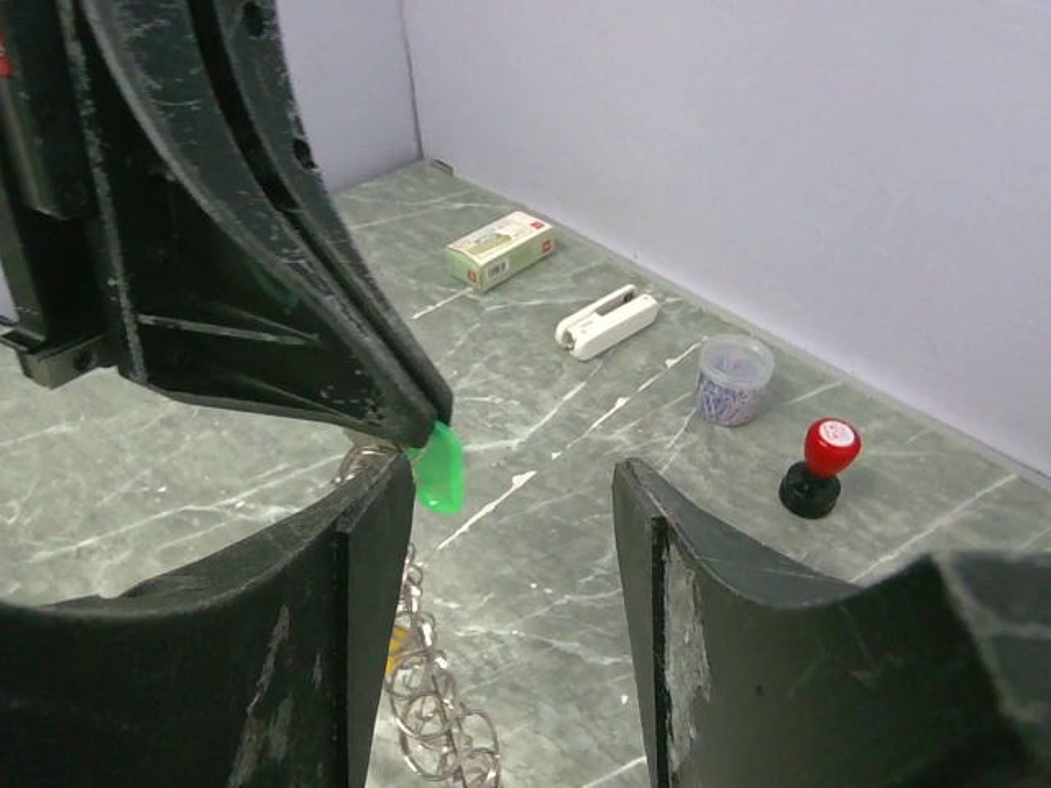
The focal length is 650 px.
The green box at 509,245 vs the red-capped knob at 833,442: smaller in real life is the red-capped knob.
In this shot, the vertical image direction of the green box at 509,245 with respect to the red-capped knob is up.
To reach the white stapler, the red-capped knob would have to move horizontally in the image, toward the left.
Toward the red-capped knob, the white stapler must move in the image in this vertical direction: down.
The green box at 509,245 lies, in relation to the red-capped knob, on the left side of it in the image.
Pushing the green box at 509,245 to the red-capped knob moves it, in depth from the camera, closer
